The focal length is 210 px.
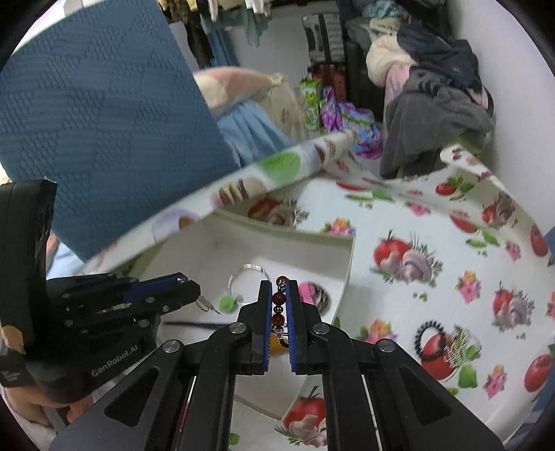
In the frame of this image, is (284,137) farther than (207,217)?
Yes

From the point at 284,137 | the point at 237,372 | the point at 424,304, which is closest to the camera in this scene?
the point at 237,372

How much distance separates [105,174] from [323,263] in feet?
1.047

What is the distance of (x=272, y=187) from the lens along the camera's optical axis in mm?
336

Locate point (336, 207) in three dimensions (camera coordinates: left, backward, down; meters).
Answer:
(-0.106, -0.359, -0.042)

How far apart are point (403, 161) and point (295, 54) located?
173.3 cm

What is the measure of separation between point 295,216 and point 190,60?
2289mm

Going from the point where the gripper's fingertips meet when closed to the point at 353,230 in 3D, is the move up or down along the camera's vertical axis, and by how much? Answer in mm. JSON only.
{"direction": "up", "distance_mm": 38}

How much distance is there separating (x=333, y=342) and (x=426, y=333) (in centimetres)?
24.1

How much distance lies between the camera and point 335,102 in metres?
1.143

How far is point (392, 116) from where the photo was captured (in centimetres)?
66.2

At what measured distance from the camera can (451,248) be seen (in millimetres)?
260

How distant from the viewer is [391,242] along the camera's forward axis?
29.4cm

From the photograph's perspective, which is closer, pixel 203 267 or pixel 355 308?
pixel 355 308

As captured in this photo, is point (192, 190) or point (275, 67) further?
point (275, 67)

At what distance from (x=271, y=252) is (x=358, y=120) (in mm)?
1147

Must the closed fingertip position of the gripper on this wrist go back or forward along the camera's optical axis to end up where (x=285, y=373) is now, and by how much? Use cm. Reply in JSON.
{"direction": "forward", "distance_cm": 9.1}

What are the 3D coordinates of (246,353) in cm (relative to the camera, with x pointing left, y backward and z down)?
(1.1, -7.0, 4.5)

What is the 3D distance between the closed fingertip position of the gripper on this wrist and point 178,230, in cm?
16.6

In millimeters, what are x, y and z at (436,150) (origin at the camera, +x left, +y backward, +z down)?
(-485, -471, -246)

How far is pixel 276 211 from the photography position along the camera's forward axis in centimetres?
39.3

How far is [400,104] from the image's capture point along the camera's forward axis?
0.569 m

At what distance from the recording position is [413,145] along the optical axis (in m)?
0.547

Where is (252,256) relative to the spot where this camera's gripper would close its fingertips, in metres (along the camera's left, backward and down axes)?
(0.038, -0.208, 0.002)

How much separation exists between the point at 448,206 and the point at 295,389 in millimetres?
536

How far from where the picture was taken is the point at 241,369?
6.5cm

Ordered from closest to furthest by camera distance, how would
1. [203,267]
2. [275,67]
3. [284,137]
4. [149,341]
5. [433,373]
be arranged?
1. [149,341]
2. [433,373]
3. [203,267]
4. [284,137]
5. [275,67]
